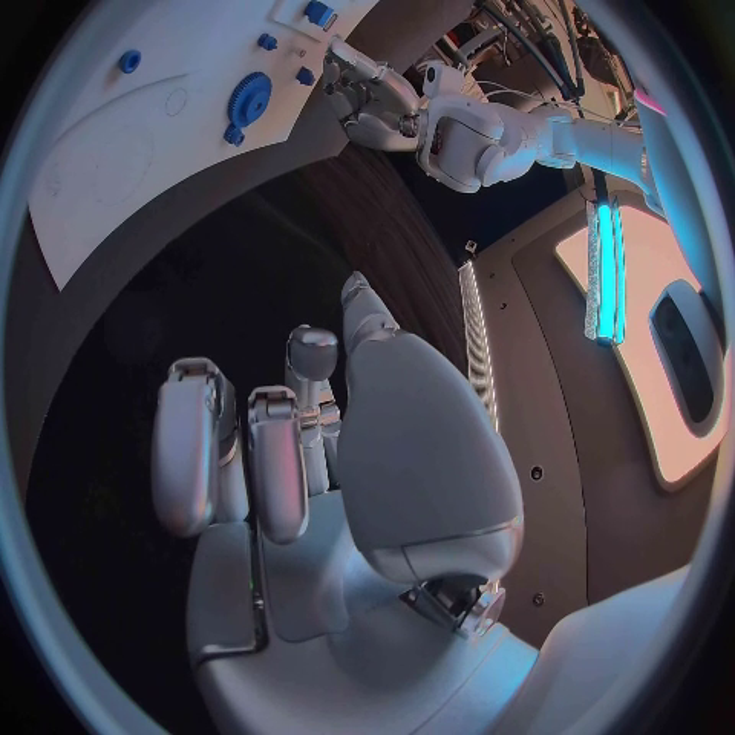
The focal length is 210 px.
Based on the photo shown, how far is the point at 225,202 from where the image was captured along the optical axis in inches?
11.41

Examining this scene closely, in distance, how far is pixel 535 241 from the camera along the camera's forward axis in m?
1.73

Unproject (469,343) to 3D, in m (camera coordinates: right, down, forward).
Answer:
(1.117, -0.192, 1.957)

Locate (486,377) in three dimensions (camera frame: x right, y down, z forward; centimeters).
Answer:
(111.5, 7.5, 164.4)

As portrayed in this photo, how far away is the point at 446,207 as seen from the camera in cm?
219.5

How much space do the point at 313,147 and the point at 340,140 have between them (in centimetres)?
16.7

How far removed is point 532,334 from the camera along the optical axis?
4.686 ft

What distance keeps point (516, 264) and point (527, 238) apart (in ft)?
1.32

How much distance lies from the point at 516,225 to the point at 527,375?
1894 mm

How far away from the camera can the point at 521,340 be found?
1.49 meters

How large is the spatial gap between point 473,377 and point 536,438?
2.432ft

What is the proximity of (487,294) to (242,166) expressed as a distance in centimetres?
244.9

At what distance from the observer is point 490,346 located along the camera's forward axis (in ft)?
5.69

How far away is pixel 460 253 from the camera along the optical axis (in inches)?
96.21

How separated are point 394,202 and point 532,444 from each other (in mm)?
1970

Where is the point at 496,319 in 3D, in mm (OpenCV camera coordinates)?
(1375, -387, 1807)

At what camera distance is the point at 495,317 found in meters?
1.82

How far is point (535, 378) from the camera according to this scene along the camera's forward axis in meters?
1.27
